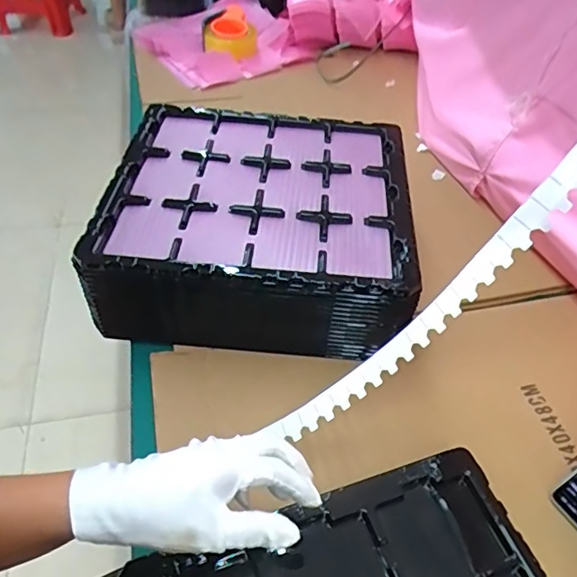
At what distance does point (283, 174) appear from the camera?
0.713 m

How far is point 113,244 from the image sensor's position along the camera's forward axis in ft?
1.968

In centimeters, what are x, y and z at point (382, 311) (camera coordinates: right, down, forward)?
(10.5, 2.5, 58.3)

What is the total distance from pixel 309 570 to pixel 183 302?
0.305m

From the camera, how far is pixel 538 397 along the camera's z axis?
2.047 feet

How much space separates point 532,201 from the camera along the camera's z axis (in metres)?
0.420

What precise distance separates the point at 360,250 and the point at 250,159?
0.224m

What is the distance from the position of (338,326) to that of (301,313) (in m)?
0.046

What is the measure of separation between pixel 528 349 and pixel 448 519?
0.282 m

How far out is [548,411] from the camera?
61.3 centimetres

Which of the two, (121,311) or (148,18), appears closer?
(121,311)

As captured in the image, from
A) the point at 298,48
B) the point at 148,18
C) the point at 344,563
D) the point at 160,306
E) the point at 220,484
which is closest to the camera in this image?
the point at 220,484

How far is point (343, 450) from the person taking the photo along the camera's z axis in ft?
1.885

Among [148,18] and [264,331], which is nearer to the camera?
[264,331]

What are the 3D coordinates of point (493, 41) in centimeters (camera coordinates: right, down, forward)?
(31.5, -37.9, 80.2)

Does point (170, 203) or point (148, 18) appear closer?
point (170, 203)

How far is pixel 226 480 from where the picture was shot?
36.2 cm

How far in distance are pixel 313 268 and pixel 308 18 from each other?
85.7 cm

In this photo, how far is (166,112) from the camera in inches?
31.45

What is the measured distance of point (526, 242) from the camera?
432 millimetres

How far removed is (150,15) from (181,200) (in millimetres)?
1027

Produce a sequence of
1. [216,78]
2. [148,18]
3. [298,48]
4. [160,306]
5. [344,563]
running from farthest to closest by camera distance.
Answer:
[148,18] → [298,48] → [216,78] → [160,306] → [344,563]

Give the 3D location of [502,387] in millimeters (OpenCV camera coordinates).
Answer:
(256, 118, 626)
